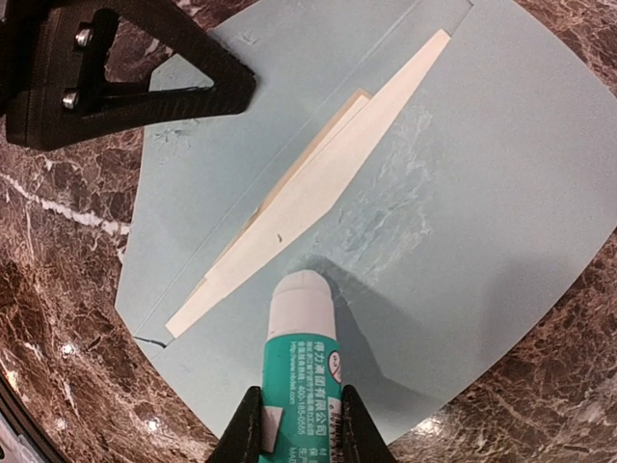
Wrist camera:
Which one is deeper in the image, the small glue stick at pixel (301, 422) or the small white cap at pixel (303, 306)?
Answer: the small white cap
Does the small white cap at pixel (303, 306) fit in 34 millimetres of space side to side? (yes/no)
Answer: yes
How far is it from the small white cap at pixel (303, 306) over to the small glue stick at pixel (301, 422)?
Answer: 35 millimetres
